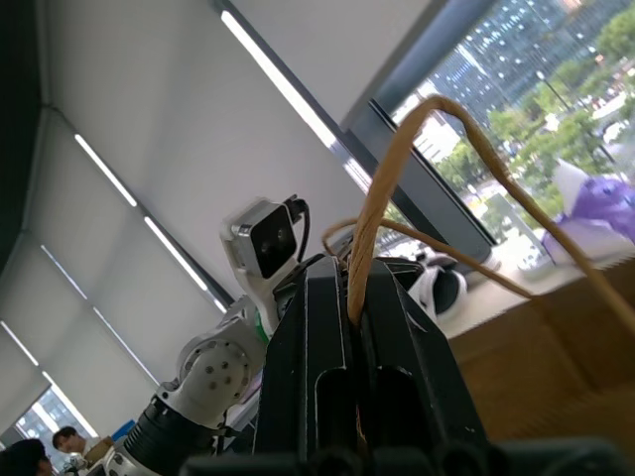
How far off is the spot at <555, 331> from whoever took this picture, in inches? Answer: 11.5 inches from the camera.
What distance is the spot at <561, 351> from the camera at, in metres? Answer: The depth is 0.292 metres.
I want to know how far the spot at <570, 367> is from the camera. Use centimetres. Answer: It's about 29.0 centimetres away.
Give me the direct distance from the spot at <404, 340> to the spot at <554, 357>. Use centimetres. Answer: roughly 29.1 centimetres
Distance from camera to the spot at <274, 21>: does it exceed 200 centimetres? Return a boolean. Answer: False
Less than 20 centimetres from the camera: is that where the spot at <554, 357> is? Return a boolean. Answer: False
